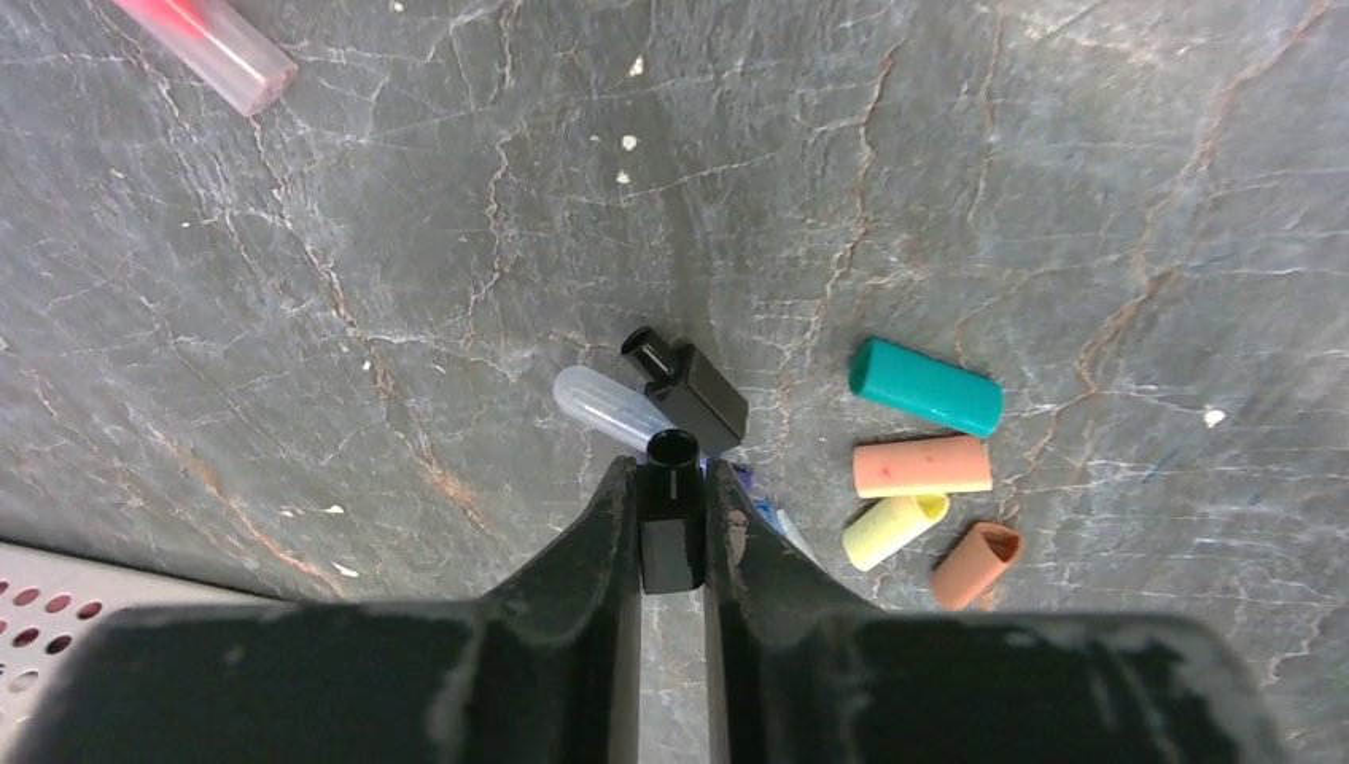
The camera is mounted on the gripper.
length estimate for the teal cap: 32 millimeters.
true width of the teal cap: 12 millimeters.
the teal cap depth (from camera): 141 millimeters.
